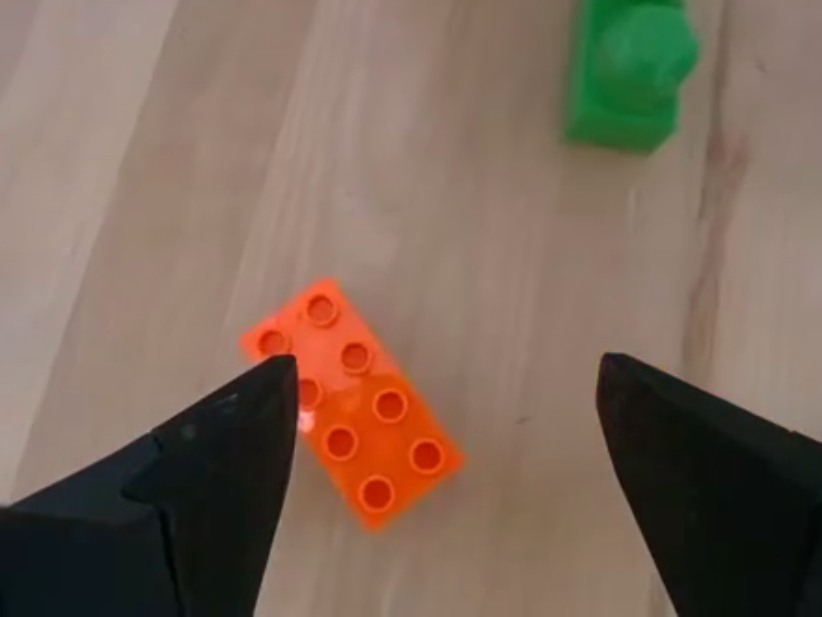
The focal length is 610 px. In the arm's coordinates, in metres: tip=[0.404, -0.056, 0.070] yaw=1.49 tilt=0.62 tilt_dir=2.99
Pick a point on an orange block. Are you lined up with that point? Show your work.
Orange block: at (351, 403)
Going straight down, the gripper lands at: (421, 412)
Offset right in the picture ≈ -0.018 m
Offset up in the picture ≈ 0.003 m
Picture right, in the arm's axes = (cos(yaw), sin(yaw)) = (cos(1.49), sin(1.49)) = (0.081, 0.997)
Picture up, in the arm's axes = (-sin(yaw), cos(yaw)) = (-0.997, 0.081)
Move = offset right × picture right + offset up × picture up = -0.018 × (0.081, 0.997) + 0.003 × (-0.997, 0.081) = (-0.004, -0.018) m
New position = tip + move = (0.404, -0.056) + (-0.004, -0.018) = (0.400, -0.074) m
Length of the move = √((-0.004)² + (-0.018)²) = 0.018 m
Lined up (within 0.02 m)? 0.018 < 0.02, so yes
